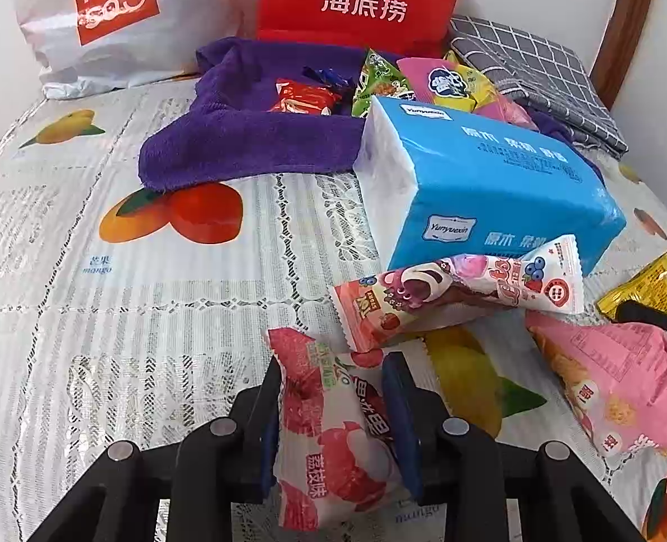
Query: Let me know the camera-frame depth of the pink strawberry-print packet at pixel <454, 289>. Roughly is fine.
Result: ~132 millimeters
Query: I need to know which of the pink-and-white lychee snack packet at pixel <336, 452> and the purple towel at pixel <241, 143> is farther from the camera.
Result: the purple towel
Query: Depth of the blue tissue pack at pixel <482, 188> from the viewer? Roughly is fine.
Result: ~131 millimeters
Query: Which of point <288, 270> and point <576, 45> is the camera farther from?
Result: point <576, 45>
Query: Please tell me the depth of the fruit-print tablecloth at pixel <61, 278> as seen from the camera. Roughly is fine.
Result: ~132 millimeters
